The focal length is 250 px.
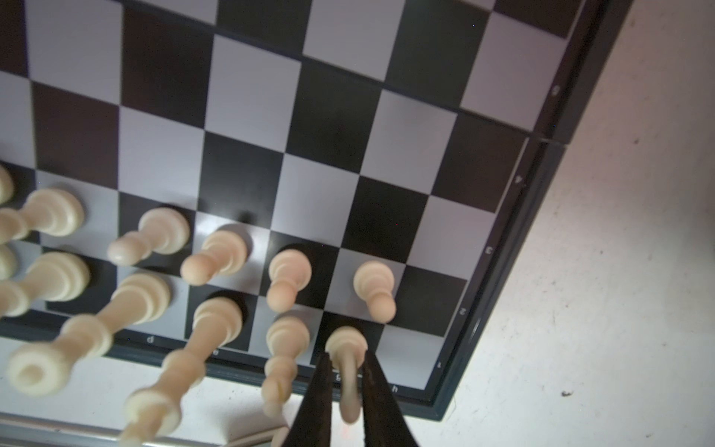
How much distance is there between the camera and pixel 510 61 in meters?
0.083

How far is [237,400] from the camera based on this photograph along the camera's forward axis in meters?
0.141

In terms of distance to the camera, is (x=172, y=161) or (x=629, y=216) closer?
(x=172, y=161)

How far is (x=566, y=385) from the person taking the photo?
147 millimetres

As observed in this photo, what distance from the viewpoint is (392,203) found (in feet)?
0.309

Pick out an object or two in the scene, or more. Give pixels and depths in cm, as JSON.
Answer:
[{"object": "board", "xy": [309, 116], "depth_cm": 8.5}]

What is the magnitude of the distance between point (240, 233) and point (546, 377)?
0.183 m

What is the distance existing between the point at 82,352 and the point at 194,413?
103 millimetres

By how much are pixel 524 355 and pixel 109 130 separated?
21.3cm

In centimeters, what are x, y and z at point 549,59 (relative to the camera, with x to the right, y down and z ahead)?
(6.9, -5.1, 8.4)

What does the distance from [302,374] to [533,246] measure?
12.4 centimetres

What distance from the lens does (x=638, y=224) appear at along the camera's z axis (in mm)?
122

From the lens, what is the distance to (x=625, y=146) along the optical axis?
0.113 meters

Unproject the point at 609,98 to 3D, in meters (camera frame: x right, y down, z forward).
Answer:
(0.113, -0.050, 0.107)

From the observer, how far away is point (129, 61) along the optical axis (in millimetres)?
79

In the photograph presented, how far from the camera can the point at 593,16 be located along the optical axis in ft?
0.265

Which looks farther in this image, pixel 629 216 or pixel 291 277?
pixel 629 216

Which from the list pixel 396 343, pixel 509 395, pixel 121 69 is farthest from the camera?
pixel 509 395
